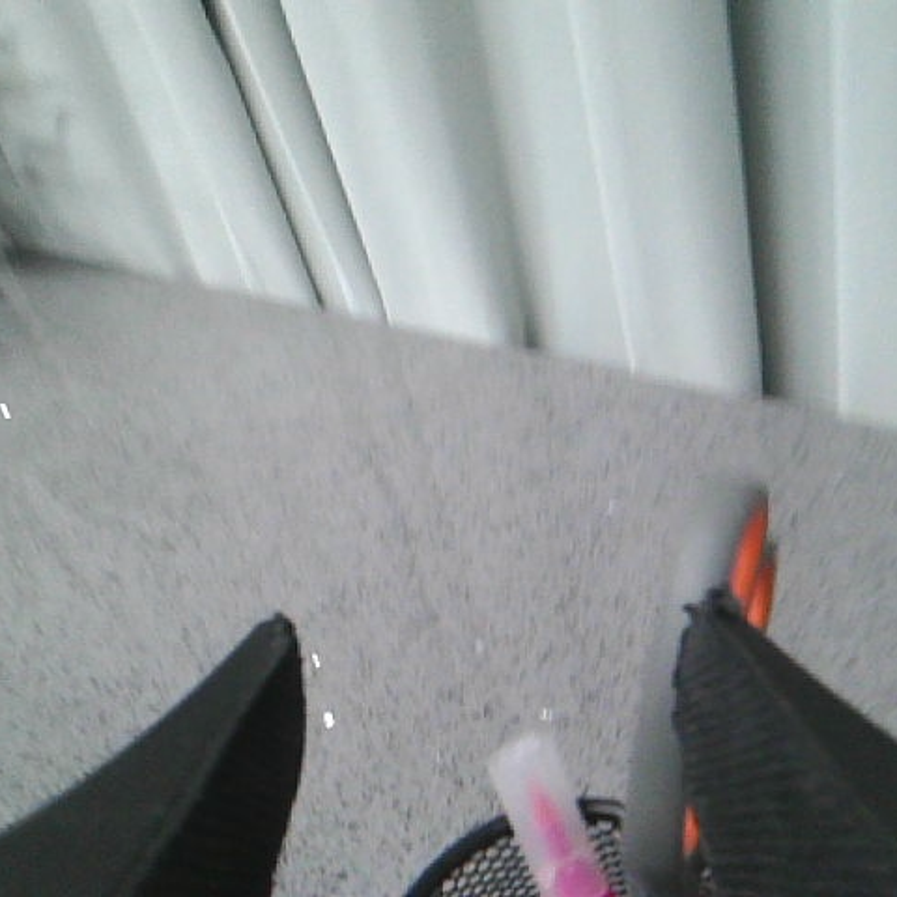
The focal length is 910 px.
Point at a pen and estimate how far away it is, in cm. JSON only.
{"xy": [539, 793], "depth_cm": 20.4}
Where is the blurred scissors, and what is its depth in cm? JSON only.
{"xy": [752, 561], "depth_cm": 16.4}
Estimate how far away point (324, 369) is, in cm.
61.5
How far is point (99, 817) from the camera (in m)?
0.07
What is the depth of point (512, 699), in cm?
36.0
